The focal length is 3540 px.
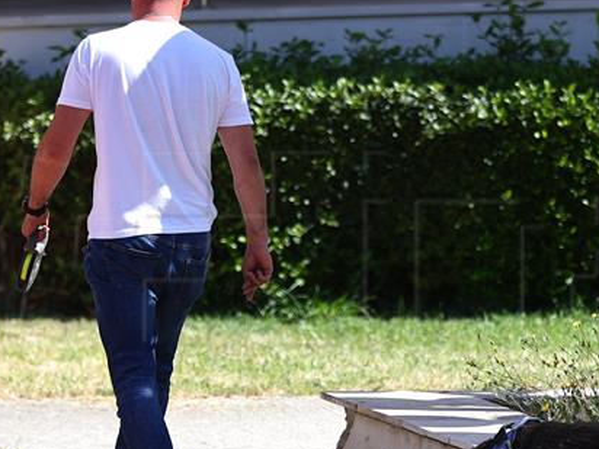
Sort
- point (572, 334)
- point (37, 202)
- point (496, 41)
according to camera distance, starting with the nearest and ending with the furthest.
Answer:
point (37, 202)
point (572, 334)
point (496, 41)

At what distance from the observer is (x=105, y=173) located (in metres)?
11.3

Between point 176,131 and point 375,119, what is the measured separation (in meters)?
9.63

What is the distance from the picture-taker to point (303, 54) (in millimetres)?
22197

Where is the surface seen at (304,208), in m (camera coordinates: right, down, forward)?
(0.03, -0.10, 21.08)

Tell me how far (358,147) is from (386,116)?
257 millimetres

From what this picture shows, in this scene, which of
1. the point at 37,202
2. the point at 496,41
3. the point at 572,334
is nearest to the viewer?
the point at 37,202

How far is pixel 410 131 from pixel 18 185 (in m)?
2.36

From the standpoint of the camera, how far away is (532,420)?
10.6 m

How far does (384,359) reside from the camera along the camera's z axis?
18.4 metres

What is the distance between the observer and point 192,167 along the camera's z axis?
37.4 ft

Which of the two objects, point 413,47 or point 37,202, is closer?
point 37,202

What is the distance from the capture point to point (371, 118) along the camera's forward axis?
20.9m

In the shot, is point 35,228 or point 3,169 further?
point 3,169

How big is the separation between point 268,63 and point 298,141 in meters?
0.95

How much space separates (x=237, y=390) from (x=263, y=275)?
5550 millimetres

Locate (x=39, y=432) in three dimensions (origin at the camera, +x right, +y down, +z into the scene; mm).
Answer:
(-1149, 921, 15648)

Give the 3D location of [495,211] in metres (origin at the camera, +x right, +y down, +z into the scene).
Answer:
(1.16, -0.08, 21.08)

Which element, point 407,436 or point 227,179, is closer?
point 407,436

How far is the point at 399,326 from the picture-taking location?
2044 centimetres

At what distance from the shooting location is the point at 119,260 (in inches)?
443

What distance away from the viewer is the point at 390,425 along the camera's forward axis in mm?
12054

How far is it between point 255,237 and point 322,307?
31.2 feet
